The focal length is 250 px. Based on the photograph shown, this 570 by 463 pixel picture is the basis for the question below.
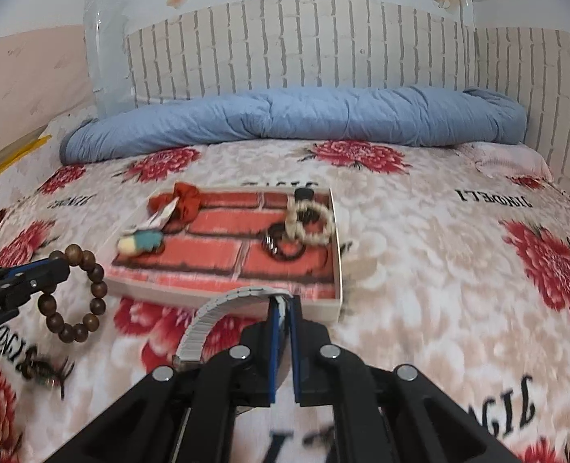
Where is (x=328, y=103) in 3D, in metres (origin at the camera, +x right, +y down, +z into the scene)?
(0.141, -0.419, 0.734)

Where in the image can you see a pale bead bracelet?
(310, 219)

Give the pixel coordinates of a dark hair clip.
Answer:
[49,371]

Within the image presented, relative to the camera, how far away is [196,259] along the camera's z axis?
32.2cm

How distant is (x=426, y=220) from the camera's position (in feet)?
1.214

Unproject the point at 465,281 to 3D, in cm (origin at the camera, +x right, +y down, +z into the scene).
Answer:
(23.4, 6.3, 25.7)

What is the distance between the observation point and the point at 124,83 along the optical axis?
980mm

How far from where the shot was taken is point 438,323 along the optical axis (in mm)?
218

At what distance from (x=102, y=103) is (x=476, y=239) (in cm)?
169.6

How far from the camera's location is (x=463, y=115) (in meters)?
0.607

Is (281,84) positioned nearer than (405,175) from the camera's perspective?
No

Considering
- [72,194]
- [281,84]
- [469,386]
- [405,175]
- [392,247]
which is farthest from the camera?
[281,84]

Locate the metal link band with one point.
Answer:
(217, 317)

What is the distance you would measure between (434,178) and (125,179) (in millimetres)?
817

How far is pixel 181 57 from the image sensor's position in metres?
0.936

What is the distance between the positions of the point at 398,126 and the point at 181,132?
71.0cm

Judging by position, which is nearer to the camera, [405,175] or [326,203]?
[326,203]

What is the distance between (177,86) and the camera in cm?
103.1

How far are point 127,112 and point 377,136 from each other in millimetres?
1024

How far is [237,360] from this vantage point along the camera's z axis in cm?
7.0
